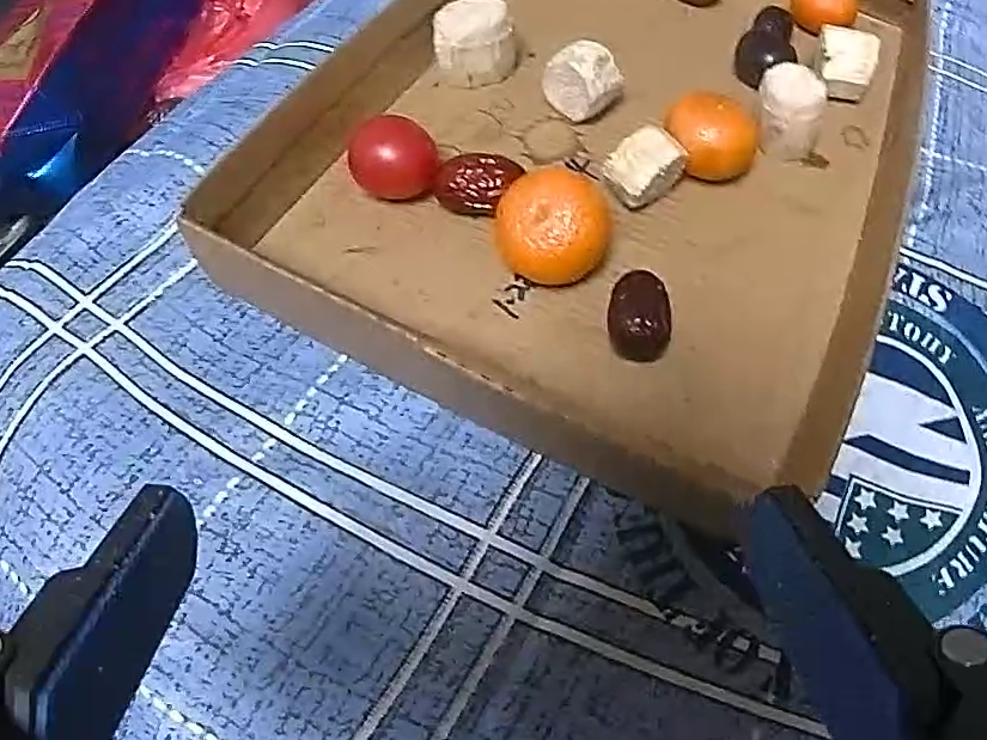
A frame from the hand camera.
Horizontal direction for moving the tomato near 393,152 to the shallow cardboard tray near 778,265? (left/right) right
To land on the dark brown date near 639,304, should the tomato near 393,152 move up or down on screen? down
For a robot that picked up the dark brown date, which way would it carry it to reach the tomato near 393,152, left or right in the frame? left
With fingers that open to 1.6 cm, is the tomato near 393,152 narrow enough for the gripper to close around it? No
